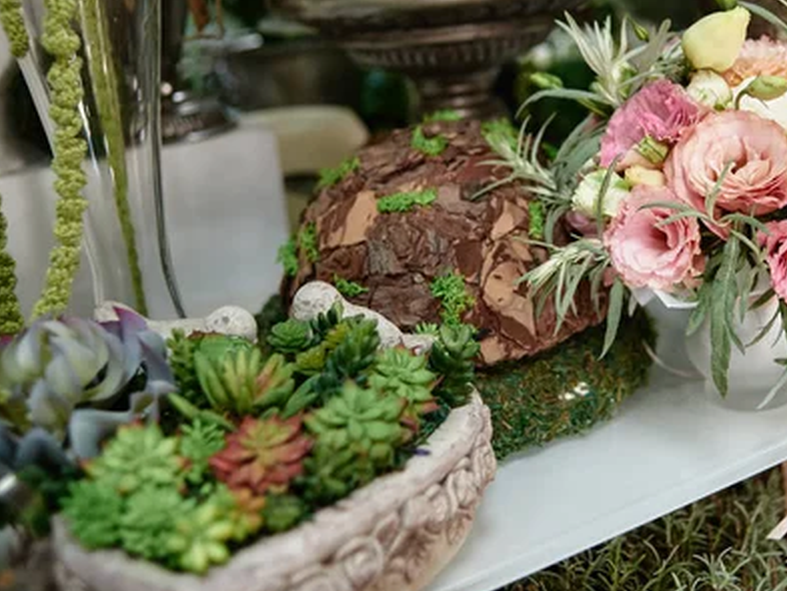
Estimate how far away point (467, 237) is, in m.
0.730
